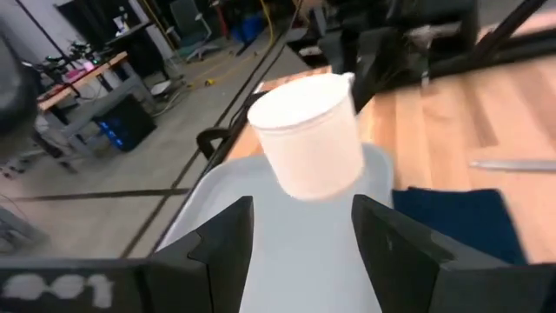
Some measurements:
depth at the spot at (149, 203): 2.2 m
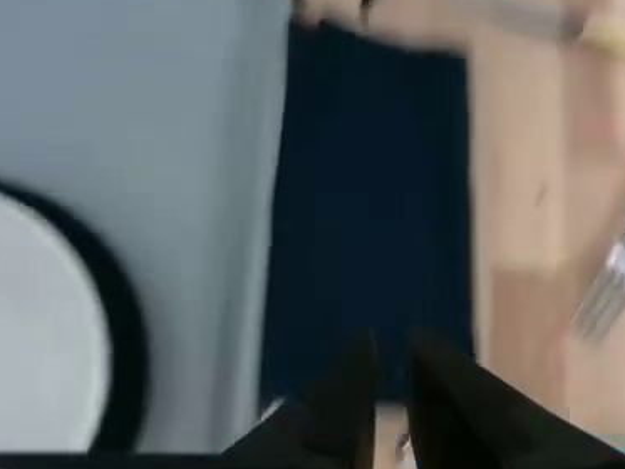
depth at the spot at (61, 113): 0.3 m
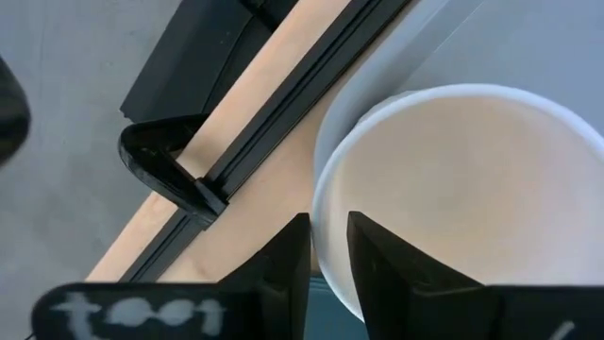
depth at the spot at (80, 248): 1.4 m
